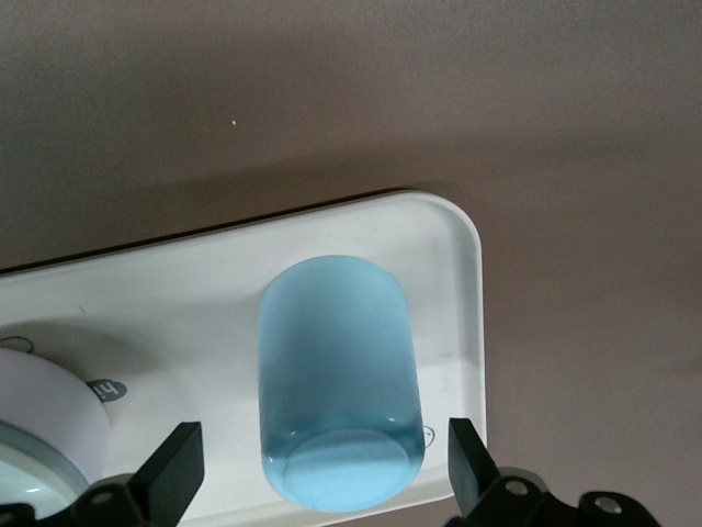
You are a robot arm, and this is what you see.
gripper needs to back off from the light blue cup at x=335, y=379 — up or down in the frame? down
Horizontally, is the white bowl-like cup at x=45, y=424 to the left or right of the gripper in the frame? left
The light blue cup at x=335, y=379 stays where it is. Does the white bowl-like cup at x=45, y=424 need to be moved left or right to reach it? right
